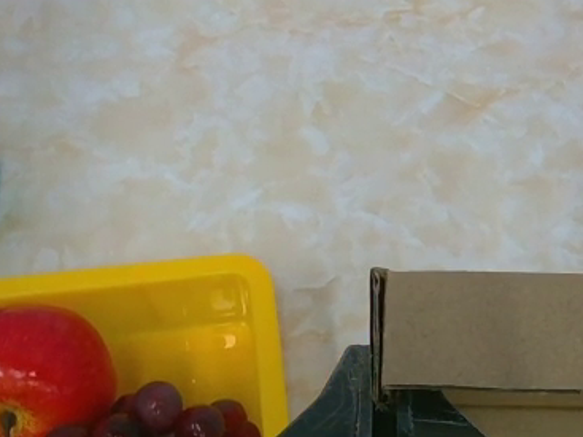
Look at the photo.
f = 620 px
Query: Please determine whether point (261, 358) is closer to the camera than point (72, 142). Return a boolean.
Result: true
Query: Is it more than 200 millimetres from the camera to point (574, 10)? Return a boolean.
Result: true
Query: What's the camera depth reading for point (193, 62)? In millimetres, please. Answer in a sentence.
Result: In this image, the depth of point (193, 62) is roughly 452 millimetres.
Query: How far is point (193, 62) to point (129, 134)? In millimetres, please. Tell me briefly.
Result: Straight-line distance, point (193, 62) to point (129, 134): 70 millimetres.
